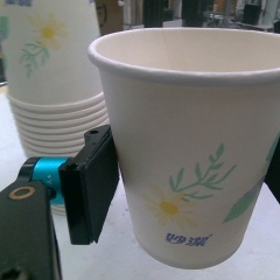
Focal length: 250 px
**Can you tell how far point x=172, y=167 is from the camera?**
about 71 millimetres

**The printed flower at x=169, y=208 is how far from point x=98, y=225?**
about 23 millimetres

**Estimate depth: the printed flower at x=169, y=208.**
about 80 millimetres

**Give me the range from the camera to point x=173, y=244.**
about 88 millimetres

